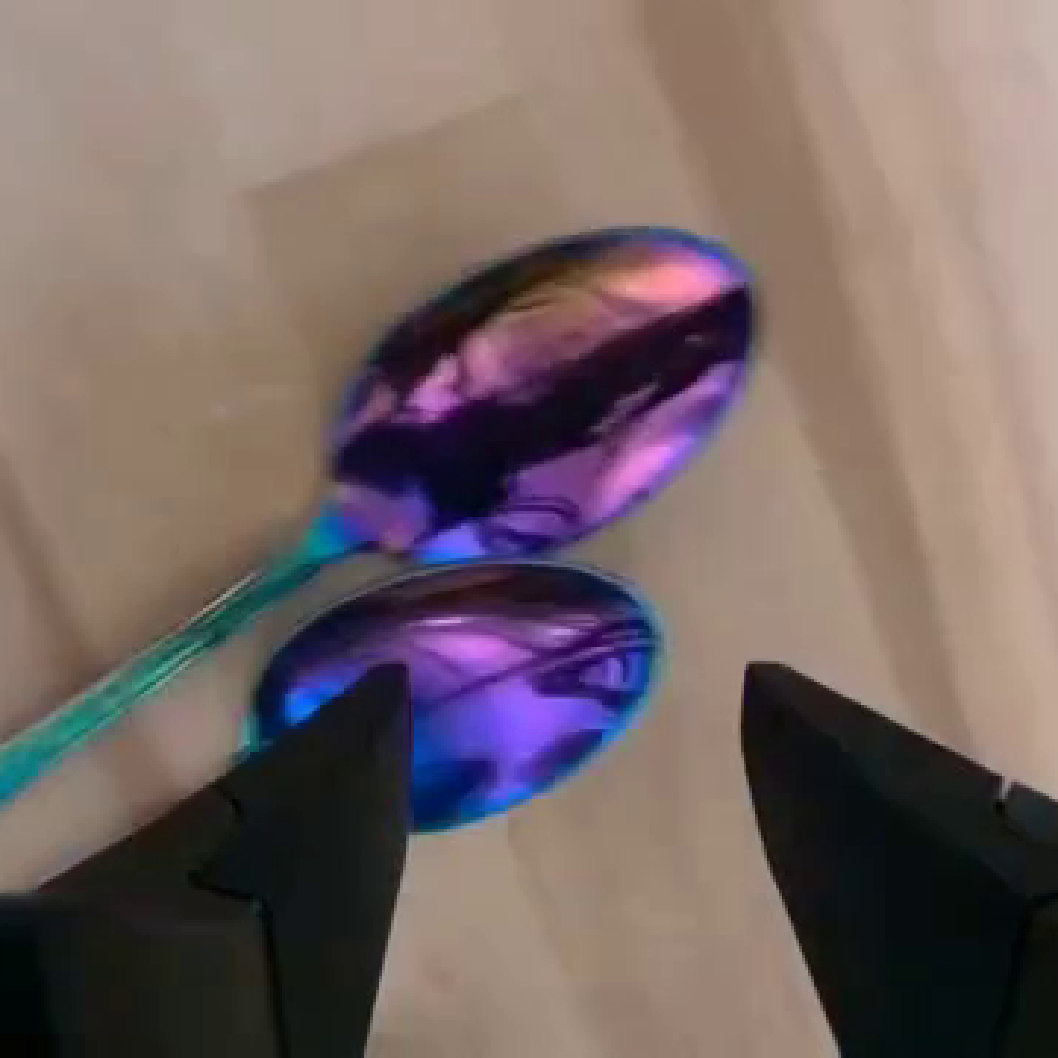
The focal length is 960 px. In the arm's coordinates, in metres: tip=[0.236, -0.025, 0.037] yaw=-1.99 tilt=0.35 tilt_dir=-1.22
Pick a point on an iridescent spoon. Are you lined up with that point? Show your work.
Iridescent spoon: at (524, 636)
Spot straight below the gripper: (525, 639)
Offset right in the picture ≈ 0.000 m
Offset up in the picture ≈ 0.000 m
Picture right, in the arm's axes = (cos(yaw), sin(yaw)) = (cos(-1.99), sin(-1.99)) = (-0.407, -0.913)
Picture up, in the arm's axes = (-sin(yaw), cos(yaw)) = (0.913, -0.407)
Move = offset right * picture right + offset up * picture up = 0.000 * (-0.407, -0.913) + 0.000 * (0.913, -0.407) = (0.000, 0.000) m
New position = tip + move = (0.236, -0.025) + (0.000, 0.000) = (0.236, -0.025) m
Length of the move = sqrt(0.000^2 + 0.000^2) = 0.000 m
Lined up (within 0.02 m)? 0.000 < 0.02, so yes
